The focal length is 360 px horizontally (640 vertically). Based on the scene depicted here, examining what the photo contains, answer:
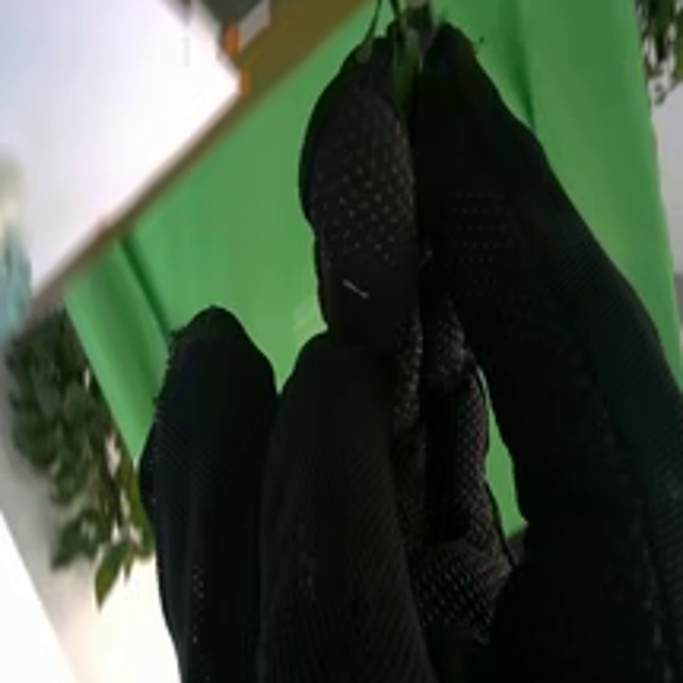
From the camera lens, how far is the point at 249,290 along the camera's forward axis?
1.254 m

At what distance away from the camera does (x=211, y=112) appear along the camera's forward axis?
30.7 centimetres

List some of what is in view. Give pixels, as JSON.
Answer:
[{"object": "thin green stem", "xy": [405, 20]}]

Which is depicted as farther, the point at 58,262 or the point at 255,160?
the point at 255,160

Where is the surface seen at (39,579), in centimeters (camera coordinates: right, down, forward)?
(-194.3, 86.4, 231.6)

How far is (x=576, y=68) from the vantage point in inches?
43.79

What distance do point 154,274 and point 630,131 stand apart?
162.3 centimetres

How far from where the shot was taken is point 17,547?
2249 millimetres

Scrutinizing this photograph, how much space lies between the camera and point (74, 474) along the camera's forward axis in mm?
2532

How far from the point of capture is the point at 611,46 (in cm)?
109.0

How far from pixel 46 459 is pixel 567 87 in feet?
10.415

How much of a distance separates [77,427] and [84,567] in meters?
0.587

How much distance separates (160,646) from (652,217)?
3.536m

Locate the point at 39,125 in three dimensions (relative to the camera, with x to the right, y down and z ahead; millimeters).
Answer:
(-163, -66, 194)

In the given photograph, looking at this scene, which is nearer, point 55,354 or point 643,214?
point 643,214

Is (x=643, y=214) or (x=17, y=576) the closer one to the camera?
(x=643, y=214)

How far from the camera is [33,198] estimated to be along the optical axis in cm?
23.4

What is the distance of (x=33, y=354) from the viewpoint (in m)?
2.431
